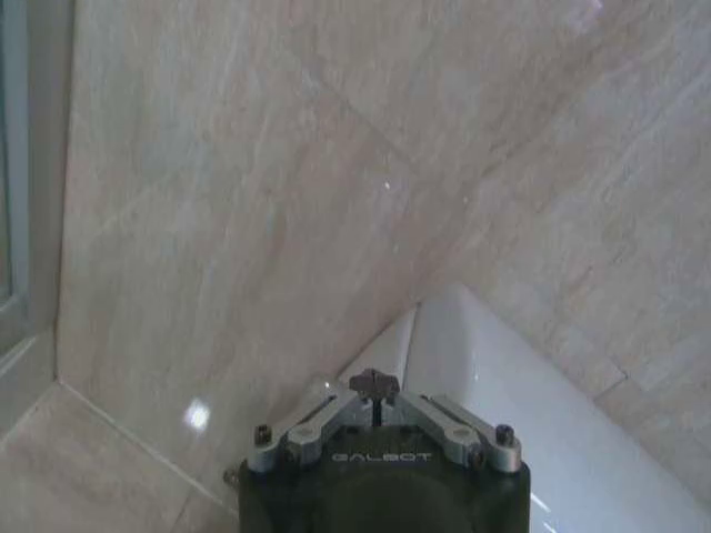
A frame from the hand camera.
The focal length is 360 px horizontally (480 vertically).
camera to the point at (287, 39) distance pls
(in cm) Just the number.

29.1

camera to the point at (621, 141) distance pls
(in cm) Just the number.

26.1

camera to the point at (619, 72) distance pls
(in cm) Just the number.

24.5

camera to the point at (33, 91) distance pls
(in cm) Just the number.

34.2

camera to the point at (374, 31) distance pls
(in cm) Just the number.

27.6

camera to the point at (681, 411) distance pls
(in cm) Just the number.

33.0

